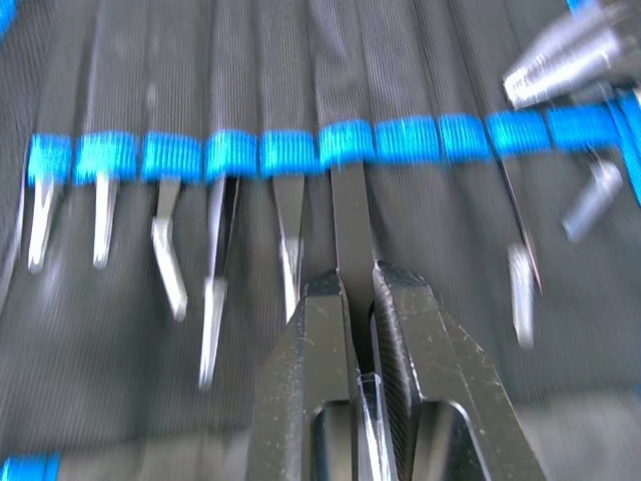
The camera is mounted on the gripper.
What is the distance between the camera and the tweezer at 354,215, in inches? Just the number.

4.0

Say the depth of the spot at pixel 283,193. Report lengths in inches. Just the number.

4.4

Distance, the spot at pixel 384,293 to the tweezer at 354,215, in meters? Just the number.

0.029

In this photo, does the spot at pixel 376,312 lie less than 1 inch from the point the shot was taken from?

Nope

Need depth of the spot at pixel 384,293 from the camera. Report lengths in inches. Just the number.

3.1

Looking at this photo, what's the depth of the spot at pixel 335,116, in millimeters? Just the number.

118

